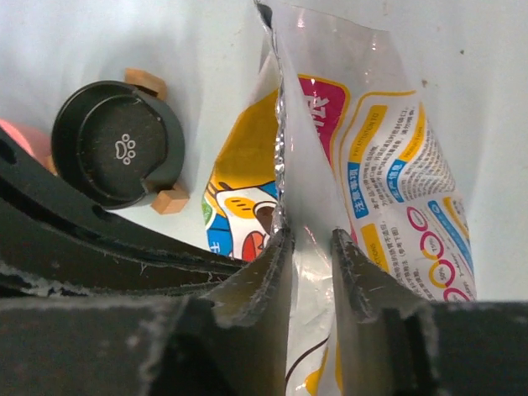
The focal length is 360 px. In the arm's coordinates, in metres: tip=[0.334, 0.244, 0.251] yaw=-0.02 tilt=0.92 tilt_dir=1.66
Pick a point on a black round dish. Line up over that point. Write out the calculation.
Black round dish: pixel (117, 133)
Going straight down, the gripper lands at: (313, 237)
Offset right in the picture ~ -0.245 m
Offset up in the picture ~ 0.089 m
Picture right, in the arm's axes = (cos(yaw), sin(yaw)) = (cos(-0.02), sin(-0.02)) = (1.000, -0.020)
Picture up, in the arm's axes = (-sin(yaw), cos(yaw)) = (0.020, 1.000)
Move = offset right * picture right + offset up * picture up = -0.245 * (1.000, -0.020) + 0.089 * (0.020, 1.000) = (-0.243, 0.094) m
Goal = tip + move = (0.334, 0.244) + (-0.243, 0.094) = (0.091, 0.338) m
Length of the move = sqrt((-0.243)**2 + 0.094**2) = 0.261 m
Lined up to begin with (within 0.02 m)? 0.261 >= 0.02, so no
